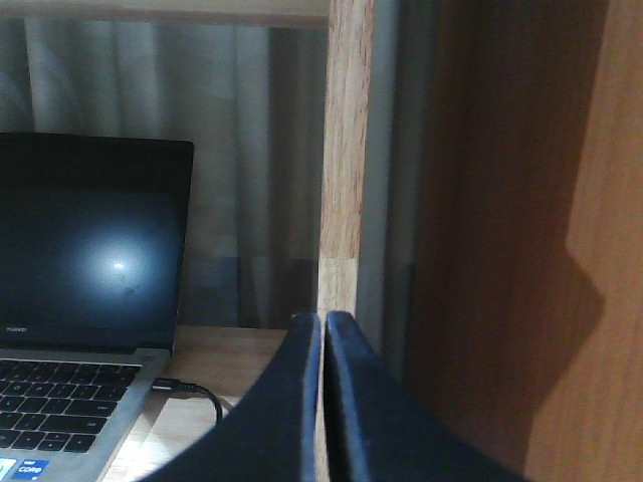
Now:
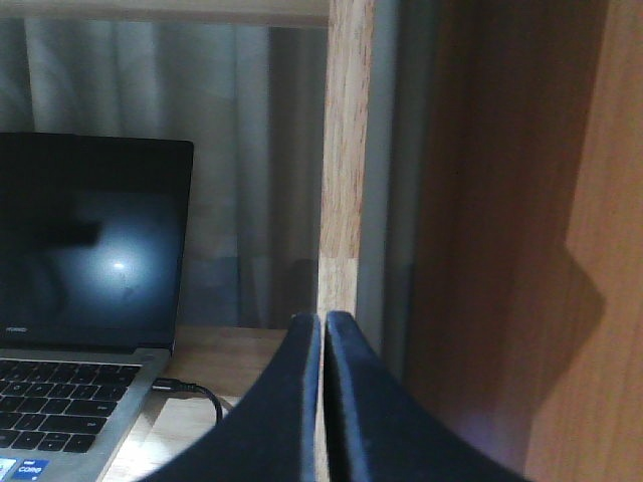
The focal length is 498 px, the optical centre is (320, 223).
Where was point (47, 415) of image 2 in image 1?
[47, 415]
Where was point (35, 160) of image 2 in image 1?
[35, 160]
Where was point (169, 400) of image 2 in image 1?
[169, 400]
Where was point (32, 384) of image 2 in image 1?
[32, 384]
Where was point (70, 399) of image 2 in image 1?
[70, 399]
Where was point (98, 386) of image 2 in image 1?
[99, 386]
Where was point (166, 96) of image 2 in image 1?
[166, 97]
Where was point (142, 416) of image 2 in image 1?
[142, 416]
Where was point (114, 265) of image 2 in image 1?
[114, 265]
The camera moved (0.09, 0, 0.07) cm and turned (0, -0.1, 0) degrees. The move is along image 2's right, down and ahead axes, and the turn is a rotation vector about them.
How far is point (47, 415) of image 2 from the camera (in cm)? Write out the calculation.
In image 1: (47, 415)
Lens distortion: small
Corrected for the turn = (47, 415) rotated by (0, 0.1, 0) degrees = (48, 415)
Disparity in x = 48 - 47 = 1 px, too small to triangulate
Depth ≈ 38.5 cm
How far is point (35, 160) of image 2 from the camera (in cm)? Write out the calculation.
In image 1: (35, 160)
Lens distortion: small
Corrected for the turn = (35, 160) rotated by (0, 0.1, 0) degrees = (36, 160)
Disparity in x = 36 - 35 = 1 px, too small to triangulate
Depth ≈ 52.8 cm
